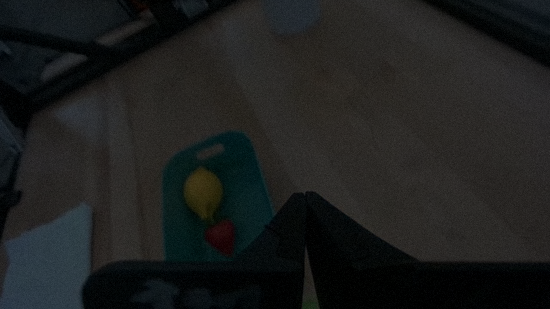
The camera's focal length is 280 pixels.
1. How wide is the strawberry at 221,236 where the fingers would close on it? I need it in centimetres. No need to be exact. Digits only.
3
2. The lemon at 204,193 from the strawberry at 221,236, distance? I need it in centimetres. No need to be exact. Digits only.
5
